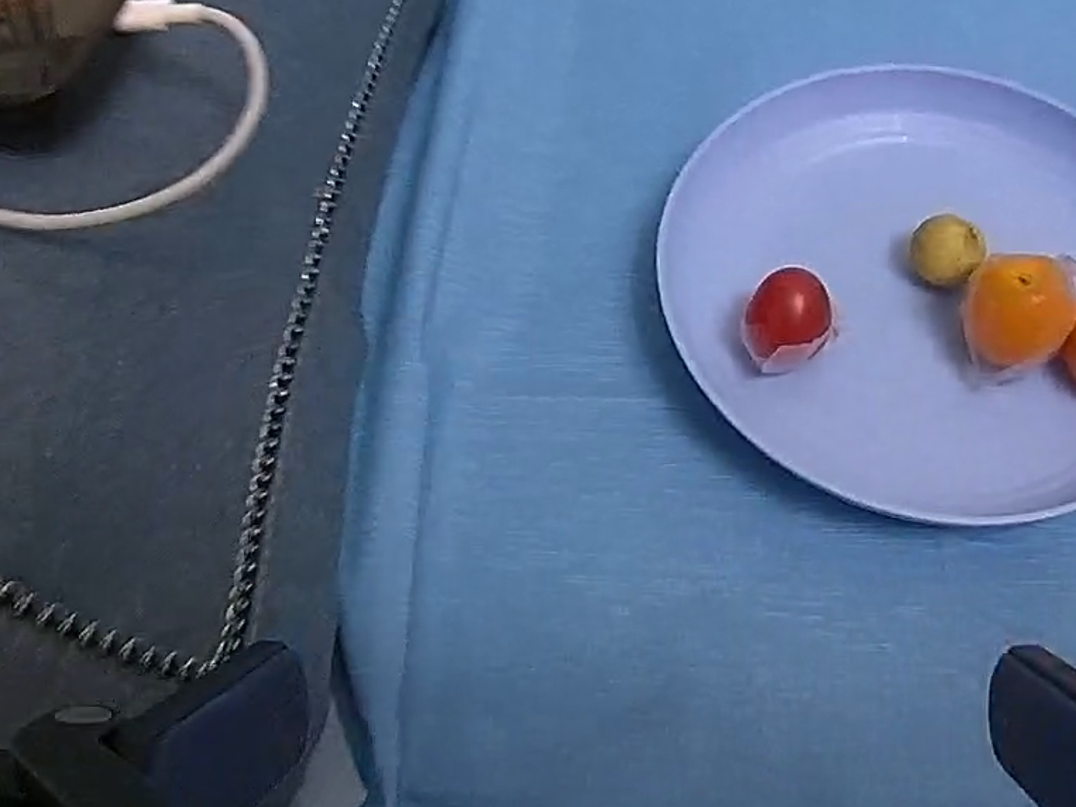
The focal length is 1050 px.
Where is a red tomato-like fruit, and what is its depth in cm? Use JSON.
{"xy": [787, 308], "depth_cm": 33.5}
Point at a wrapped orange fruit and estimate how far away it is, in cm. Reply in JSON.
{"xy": [1020, 308], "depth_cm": 32.4}
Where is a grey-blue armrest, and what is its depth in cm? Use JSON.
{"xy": [124, 305], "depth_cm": 24.1}
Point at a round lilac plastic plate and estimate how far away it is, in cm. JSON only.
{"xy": [935, 502], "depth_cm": 32.4}
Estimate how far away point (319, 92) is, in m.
0.350
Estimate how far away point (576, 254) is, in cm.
38.5
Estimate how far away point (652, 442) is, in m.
0.343
